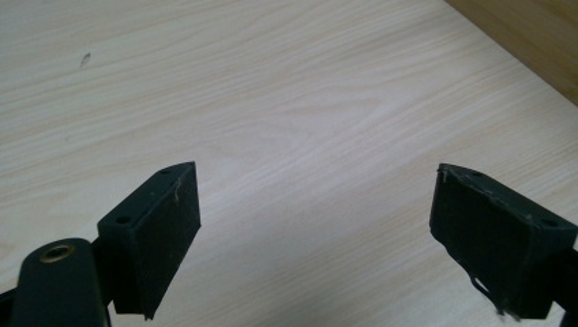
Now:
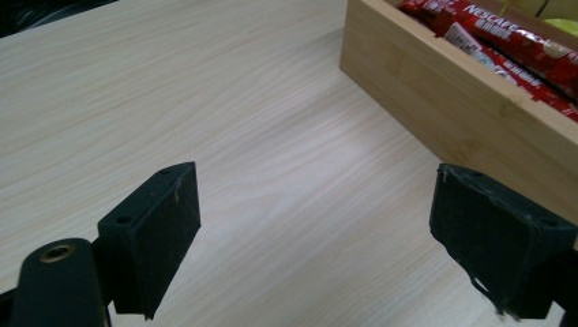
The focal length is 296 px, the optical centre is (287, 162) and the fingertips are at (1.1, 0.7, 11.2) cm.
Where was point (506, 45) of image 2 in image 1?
out of view
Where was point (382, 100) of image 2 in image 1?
[489, 26]
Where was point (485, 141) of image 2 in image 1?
out of view
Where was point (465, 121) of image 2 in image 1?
out of view
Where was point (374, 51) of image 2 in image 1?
out of view
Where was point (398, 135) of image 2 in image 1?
[506, 62]
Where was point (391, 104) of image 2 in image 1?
[501, 29]
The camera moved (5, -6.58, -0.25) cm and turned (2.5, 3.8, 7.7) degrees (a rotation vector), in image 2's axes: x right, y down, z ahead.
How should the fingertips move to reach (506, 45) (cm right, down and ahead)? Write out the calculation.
In image 1: out of view, so can't triangulate
Estimated depth ≈ 18.3 cm
Right of the camera ≈ 13.7 cm
Down from the camera ≈ -7.4 cm
Offset = (right, down, depth) − fingertips = (13.7, -7.4, 18.3) − (1.1, 0.7, 11.2) = (12.6, -8.1, 7.1) cm
Between the fingers? no
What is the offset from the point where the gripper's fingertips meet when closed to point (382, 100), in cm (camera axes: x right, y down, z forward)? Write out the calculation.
In image 1: (489, 26)
Lens distortion: small
Corrected for the turn = (489, 26) rotated by (-2.5, -3.8, -7.7) degrees = (440, 23)
Shift in y = 23 − 100 = -77 px
Pixels from centre = 23 − 162 = -139 px
Depth = (focal length × move down − pixels from centre × move ahead) ÷ shift = (296 × (-6.58) − (-139) × (-0.25)) ÷ (-77) = (-1947.68 − 34.75) ÷ (-77) = -1982.43 ÷ (-77) = 25.7 cm
Right of the camera = (x − centre x) × depth ÷ focal length = (382 − 287) × 25.7 ÷ 296 = 8.2 cm
Down from the camera = (y − centre y) × depth ÷ focal length = (100 − 162) × 25.7 ÷ 296 = -5.4 cm
Offset = (right, down, depth) − fingertips = (8.2, -5.4, 25.7) − (1.1, 0.7, 11.2) = (7.1, -6.1, 14.5) cm
Between the fingers? no
